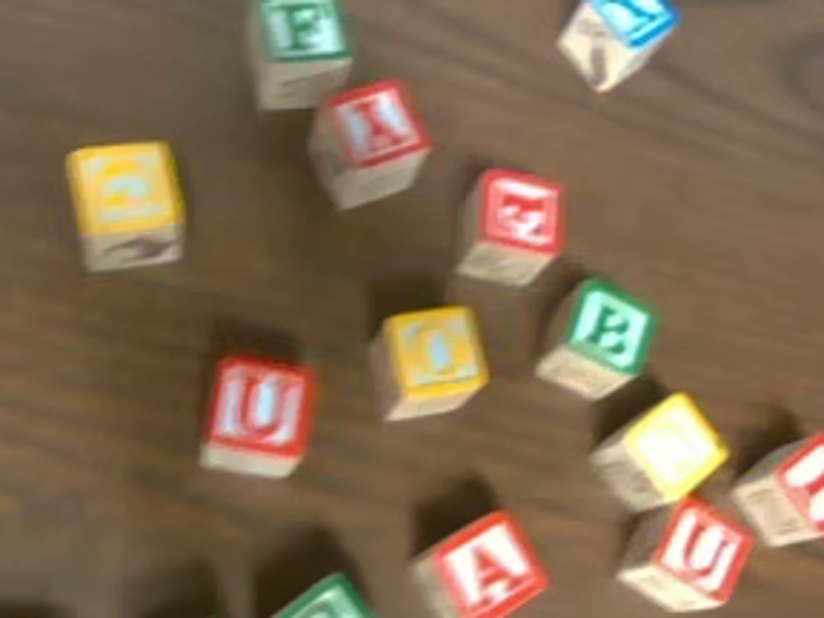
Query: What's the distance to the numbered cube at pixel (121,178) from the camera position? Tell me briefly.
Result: Around 0.299 m.
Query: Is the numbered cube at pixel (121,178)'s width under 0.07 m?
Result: Yep.
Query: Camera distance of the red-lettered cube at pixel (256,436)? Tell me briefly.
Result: About 0.293 m from the camera.
